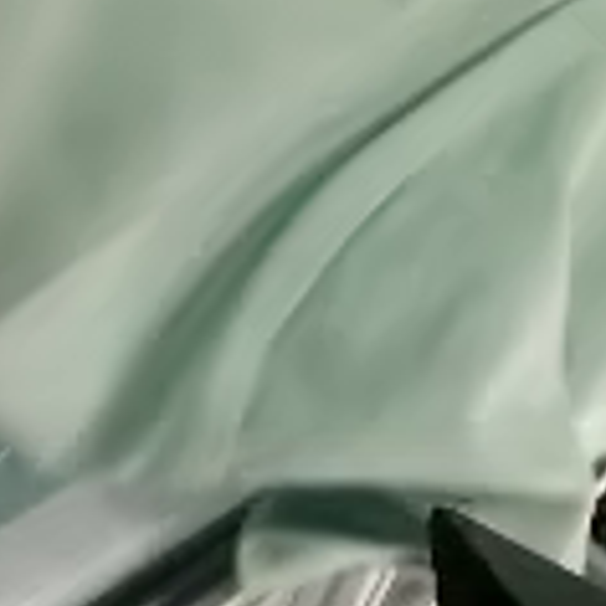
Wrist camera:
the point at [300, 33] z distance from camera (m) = 0.177
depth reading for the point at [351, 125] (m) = 0.210
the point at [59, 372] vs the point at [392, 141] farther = point at [392, 141]
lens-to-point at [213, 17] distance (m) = 0.161
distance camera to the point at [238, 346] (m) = 0.209
